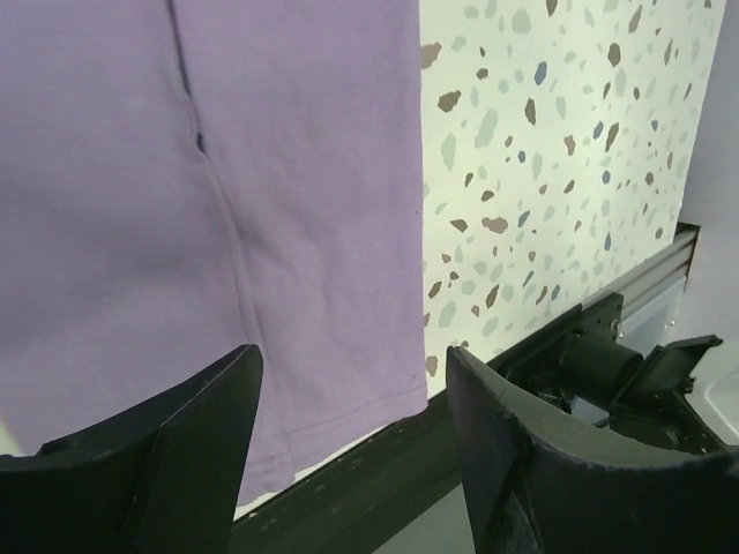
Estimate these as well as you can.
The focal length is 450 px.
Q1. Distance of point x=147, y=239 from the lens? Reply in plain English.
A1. Along the camera's viewing axis, point x=147, y=239 is 19.1 centimetres out.

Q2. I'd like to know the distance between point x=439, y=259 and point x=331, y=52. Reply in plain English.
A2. The vector from point x=439, y=259 to point x=331, y=52 has a length of 14.7 centimetres.

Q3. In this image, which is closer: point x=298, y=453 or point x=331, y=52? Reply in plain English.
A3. Of point x=298, y=453 and point x=331, y=52, the one in front from the camera's view is point x=331, y=52.

